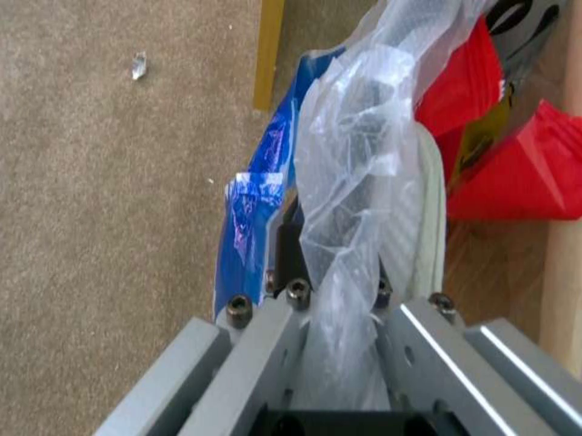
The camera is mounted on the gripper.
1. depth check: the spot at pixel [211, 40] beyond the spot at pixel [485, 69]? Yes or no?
Yes.
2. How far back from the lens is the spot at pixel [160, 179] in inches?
14.9 inches.
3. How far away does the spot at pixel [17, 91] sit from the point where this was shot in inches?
15.1 inches.
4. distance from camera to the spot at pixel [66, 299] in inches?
12.6 inches.
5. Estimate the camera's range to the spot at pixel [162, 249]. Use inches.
13.9 inches.
